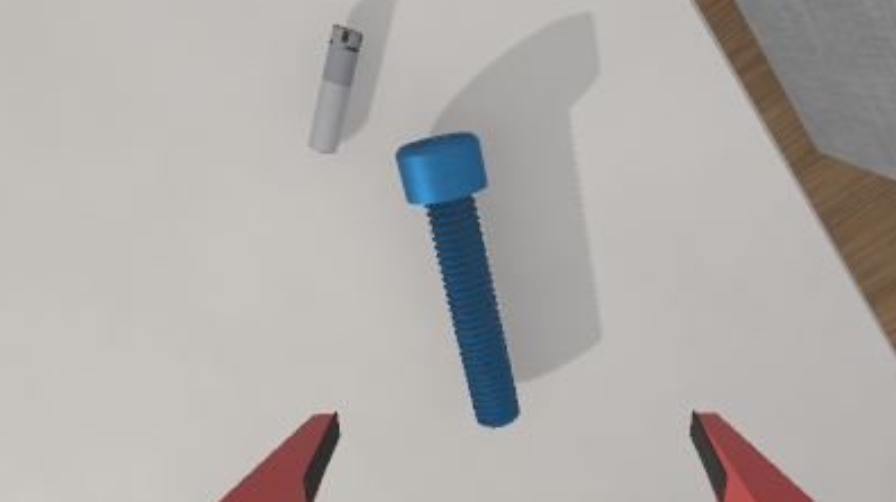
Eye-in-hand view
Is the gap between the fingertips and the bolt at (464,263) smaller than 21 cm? yes
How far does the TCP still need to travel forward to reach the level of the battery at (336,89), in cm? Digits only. 11
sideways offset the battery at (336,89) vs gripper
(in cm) left: 6
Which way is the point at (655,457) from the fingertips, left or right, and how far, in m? right: 0.07
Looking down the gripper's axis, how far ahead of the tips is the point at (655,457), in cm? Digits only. 12
